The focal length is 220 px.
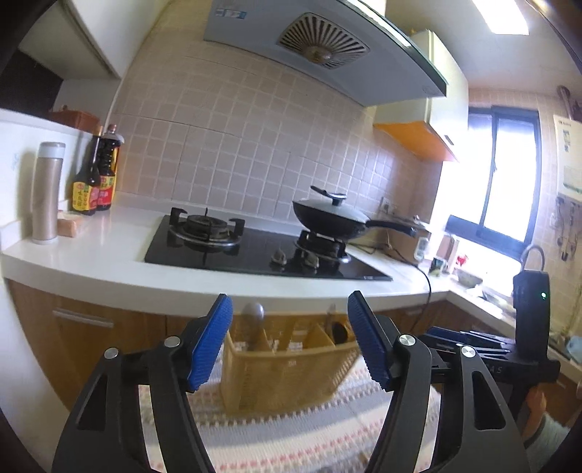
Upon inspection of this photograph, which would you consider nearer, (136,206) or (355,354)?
(355,354)

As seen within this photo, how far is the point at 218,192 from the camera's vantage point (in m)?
0.868

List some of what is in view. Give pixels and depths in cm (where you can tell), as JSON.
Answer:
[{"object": "black gas hob", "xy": [254, 250], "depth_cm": 61.1}, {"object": "woven yellow plastic utensil basket", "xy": [287, 374], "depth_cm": 22.7}, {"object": "pale striped cloth", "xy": [291, 437]}, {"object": "dark utensil", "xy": [339, 331], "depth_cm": 31.0}, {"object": "lidded black wok", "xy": [333, 220], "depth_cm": 69.4}, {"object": "white countertop", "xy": [108, 262], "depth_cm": 30.5}]

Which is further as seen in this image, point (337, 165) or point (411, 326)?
point (337, 165)

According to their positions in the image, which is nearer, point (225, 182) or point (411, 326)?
point (411, 326)

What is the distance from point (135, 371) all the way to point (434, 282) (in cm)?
107.4

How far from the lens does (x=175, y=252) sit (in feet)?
1.446

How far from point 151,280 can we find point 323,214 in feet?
1.736

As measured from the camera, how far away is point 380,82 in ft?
2.422

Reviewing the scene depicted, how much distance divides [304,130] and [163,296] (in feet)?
2.969

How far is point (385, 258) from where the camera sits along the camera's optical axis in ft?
3.449

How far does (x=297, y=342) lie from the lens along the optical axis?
30.8 cm

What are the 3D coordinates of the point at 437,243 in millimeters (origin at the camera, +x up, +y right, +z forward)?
(-17, 924, 1199)

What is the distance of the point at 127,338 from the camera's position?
0.303m

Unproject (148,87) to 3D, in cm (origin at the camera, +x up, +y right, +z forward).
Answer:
(60.7, -56.2, 59.0)

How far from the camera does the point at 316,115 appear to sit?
0.934m

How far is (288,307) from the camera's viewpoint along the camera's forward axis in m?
0.417

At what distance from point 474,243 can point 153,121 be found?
195.5 centimetres
